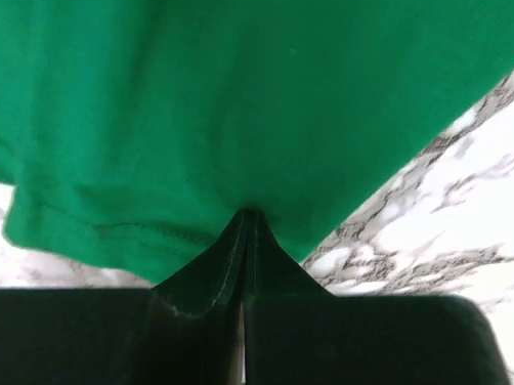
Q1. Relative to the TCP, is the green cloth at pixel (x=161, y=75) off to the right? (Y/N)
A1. N

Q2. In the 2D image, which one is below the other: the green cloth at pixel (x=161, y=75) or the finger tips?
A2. the finger tips

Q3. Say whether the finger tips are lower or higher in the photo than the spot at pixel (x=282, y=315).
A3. higher

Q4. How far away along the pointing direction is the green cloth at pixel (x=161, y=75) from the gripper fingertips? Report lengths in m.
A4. 0.011 m

